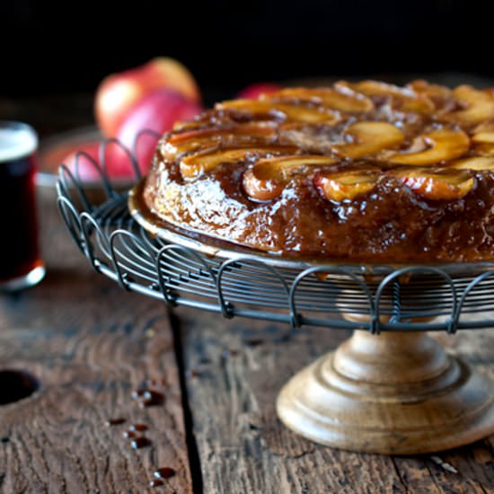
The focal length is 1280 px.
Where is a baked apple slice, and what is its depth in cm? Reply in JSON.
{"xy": [280, 110], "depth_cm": 64.7}
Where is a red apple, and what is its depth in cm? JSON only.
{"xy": [137, 88], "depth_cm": 95.9}
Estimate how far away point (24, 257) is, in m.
0.757
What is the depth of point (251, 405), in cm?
63.7
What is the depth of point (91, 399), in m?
0.643
